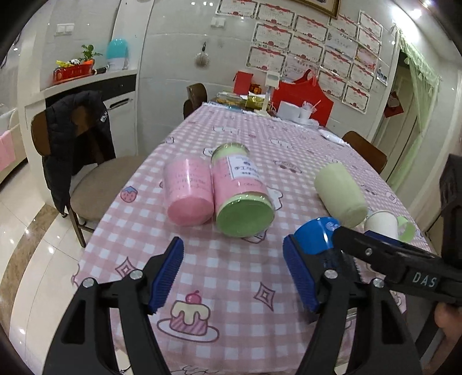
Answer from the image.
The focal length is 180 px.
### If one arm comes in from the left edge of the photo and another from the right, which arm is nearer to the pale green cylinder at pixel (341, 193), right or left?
right

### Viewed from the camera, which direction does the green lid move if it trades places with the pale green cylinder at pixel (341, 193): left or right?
right

